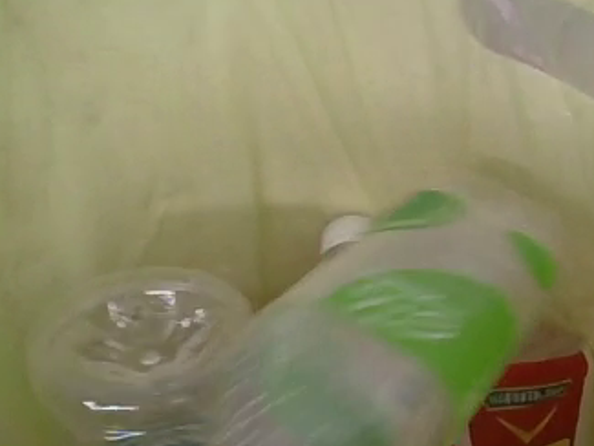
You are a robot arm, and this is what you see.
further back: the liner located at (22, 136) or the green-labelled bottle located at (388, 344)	The liner
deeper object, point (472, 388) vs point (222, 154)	Point (222, 154)
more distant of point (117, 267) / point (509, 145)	Point (117, 267)
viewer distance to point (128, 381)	200 millimeters
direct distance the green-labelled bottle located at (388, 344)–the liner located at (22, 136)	132 millimeters
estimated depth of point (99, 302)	223 millimeters
